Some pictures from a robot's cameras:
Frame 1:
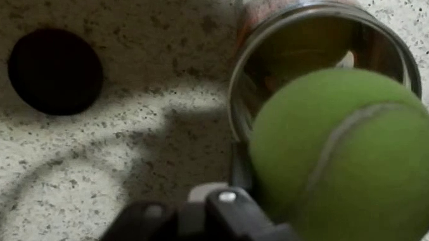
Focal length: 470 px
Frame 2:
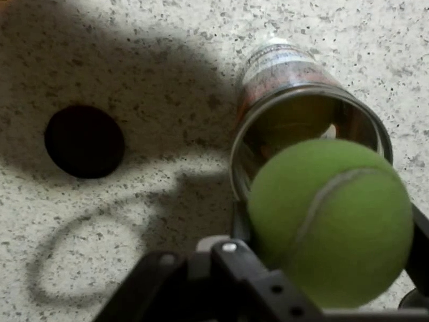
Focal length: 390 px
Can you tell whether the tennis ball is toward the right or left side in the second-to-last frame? Right
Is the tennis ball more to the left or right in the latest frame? Right
